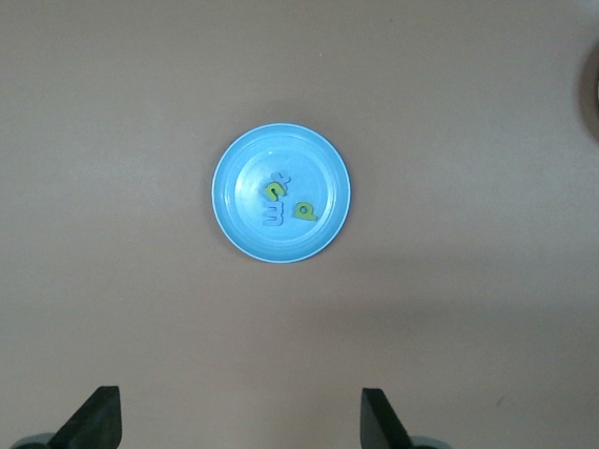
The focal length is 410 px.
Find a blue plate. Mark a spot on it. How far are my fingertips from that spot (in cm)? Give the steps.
Where the fingertips would meet: pixel (240, 410), depth ≈ 16.4 cm
Blue plate: pixel (242, 226), depth ≈ 60.9 cm
Ahead = object depth − fingertip depth = 60.9 − 16.4 = 44.5 cm
Right of the fingertips ≈ -2.5 cm
Down from the fingertips ≈ -10.7 cm
Total distance = √(ahead² + right² + down²) = √(44.5² + (-2.5)² + (-10.7)²) = 45.8 cm
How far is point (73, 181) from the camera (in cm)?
61.4
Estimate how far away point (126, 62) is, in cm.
59.1
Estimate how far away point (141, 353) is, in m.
0.645
